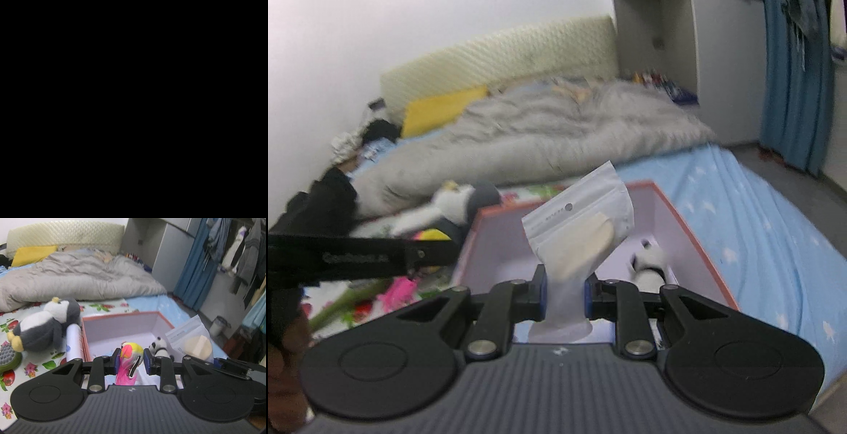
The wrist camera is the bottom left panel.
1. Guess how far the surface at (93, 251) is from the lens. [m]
1.002
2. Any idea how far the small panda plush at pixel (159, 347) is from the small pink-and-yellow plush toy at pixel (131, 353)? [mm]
319
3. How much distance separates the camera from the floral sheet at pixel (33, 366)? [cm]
30.3
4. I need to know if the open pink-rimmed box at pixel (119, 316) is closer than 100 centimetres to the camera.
yes
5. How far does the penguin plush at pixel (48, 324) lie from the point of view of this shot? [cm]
34.2
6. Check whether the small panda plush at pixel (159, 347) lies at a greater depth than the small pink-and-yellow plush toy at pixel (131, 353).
yes
